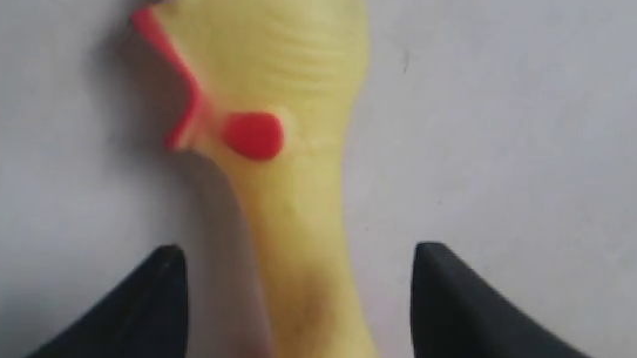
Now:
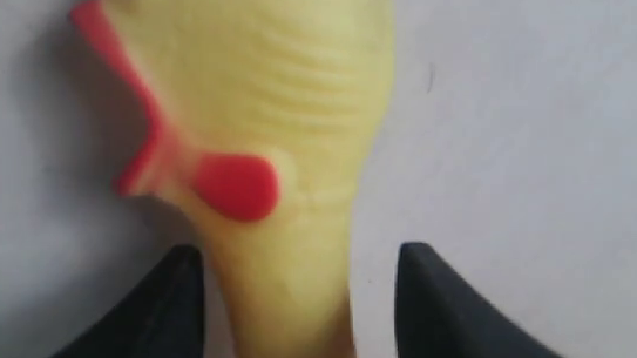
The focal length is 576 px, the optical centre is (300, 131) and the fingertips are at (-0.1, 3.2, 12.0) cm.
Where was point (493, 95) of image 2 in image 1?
[458, 75]
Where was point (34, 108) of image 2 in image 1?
[100, 91]
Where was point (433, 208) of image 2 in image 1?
[414, 169]
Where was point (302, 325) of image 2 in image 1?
[307, 242]
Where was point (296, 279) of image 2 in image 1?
[301, 205]
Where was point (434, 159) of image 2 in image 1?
[412, 128]
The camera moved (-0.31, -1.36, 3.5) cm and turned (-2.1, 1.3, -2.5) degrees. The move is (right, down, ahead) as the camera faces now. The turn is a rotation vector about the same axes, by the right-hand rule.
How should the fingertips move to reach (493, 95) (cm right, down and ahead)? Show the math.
In image 1: (458, 75)
Lens distortion: small
With the camera's turn undone = (458, 75) rotated by (2.1, -1.3, 2.5) degrees = (447, 61)
Disparity in x = 447 - 493 = -46 px
Pixels from centre = 447 - 300 = 147 px
Depth = (focal length * move right - pixels from centre * move ahead) / disparity = (576 * (-0.31) - 147 * 3.5) / (-46) = (-178.56 - 514.5) / (-46) = -693.06 / (-46) = 15.1 cm
Right of the camera = (x - centre x) * depth / focal length = (493 - 300) * 15.1 / 576 = 5.1 cm
Down from the camera = (y - centre y) * depth / focal length = (95 - 131) * 15.1 / 576 = -0.9 cm
From the fingertips = (right, down, depth) - fingertips = (5.1, -0.9, 15.1) - (-0.1, 3.2, 12.0) = (5.2, -4.1, 3.1) cm
Would the fingertips close on that exact spot? no
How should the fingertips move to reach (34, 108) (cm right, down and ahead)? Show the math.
In image 1: (100, 91)
Lens distortion: small
With the camera's turn undone = (100, 91) rotated by (2.1, -1.3, 2.5) degrees = (87, 60)
Disparity in x = 87 - 34 = 53 px
Pixels from centre = 87 - 300 = -213 px
Depth = (focal length * move right - pixels from centre * move ahead) / disparity = (576 * (-0.31) - (-213) * 3.5) / 53 = (-178.56 - (-745.5)) / 53 = 566.94 / 53 = 10.7 cm
Right of the camera = (x - centre x) * depth / focal length = (34 - 300) * 10.7 / 576 = -4.9 cm
Down from the camera = (y - centre y) * depth / focal length = (108 - 131) * 10.7 / 576 = -0.4 cm
From the fingertips = (right, down, depth) - fingertips = (-4.9, -0.4, 10.7) - (-0.1, 3.2, 12.0) = (-4.8, -3.6, -1.3) cm
Would the fingertips close on that exact spot? no
